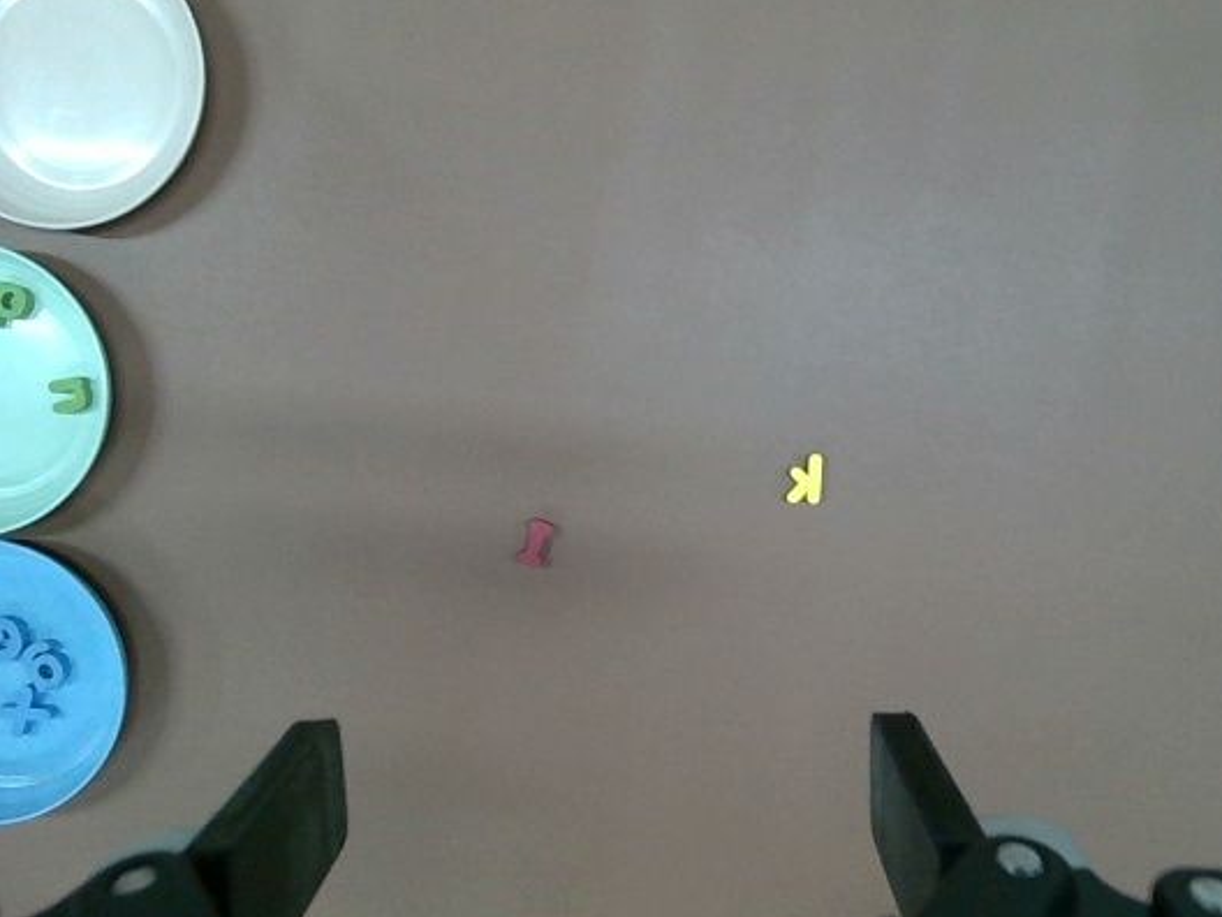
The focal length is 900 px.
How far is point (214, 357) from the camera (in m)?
0.614
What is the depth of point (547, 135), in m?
0.599
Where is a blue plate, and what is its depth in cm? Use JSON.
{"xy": [24, 651], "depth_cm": 61.6}
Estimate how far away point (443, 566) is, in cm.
61.6
